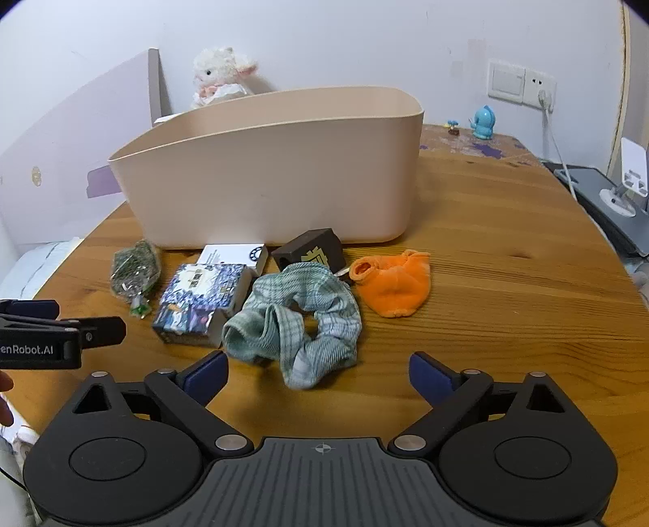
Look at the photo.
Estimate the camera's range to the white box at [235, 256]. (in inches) 9.9 in.
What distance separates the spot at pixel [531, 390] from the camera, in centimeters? 7.1 cm.
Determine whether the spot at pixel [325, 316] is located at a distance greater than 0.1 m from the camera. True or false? True.
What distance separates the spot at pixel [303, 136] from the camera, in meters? 0.187 m.
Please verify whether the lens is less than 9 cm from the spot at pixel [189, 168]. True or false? False.
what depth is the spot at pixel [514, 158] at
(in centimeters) 42.7 cm.
